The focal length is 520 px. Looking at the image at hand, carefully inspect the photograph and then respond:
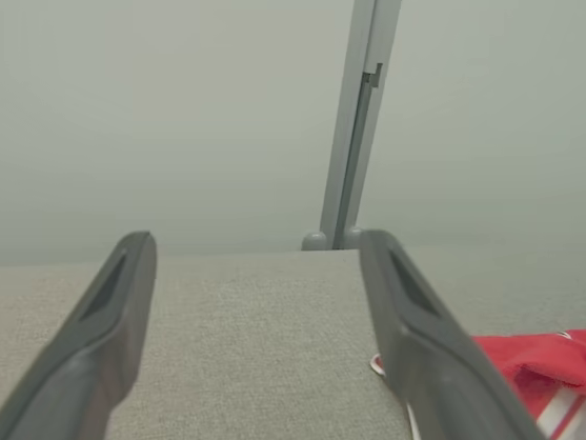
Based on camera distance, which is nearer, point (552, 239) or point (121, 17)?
point (121, 17)

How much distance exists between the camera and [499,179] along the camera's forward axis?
89.0cm

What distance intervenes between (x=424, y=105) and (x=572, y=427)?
1.931 feet

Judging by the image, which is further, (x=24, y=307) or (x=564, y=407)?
(x=24, y=307)

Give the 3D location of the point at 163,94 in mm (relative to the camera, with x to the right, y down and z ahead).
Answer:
(-170, -165, 667)

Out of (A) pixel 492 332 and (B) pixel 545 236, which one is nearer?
(A) pixel 492 332

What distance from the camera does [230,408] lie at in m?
0.299

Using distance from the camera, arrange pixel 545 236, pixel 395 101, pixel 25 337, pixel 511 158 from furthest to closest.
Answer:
1. pixel 545 236
2. pixel 511 158
3. pixel 395 101
4. pixel 25 337

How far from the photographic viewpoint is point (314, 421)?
297 mm

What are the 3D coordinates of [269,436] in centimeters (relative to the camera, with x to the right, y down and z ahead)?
(-1.3, 11.9, 28.4)

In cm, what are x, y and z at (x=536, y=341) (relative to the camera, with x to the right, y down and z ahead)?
(13.8, 6.9, 30.2)

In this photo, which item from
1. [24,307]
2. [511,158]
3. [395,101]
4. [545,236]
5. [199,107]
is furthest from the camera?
[545,236]

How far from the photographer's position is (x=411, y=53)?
0.746m

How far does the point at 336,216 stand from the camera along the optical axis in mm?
831

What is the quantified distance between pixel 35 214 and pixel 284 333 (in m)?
0.477

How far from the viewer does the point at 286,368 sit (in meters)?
0.334

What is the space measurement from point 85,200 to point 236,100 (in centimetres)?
24.9

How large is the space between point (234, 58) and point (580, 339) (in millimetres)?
519

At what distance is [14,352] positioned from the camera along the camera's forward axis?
32.4 cm

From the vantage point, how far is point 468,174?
0.868 meters

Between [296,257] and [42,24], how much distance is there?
16.25 inches

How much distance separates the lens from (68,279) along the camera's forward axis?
0.422 metres

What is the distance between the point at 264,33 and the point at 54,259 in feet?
1.415
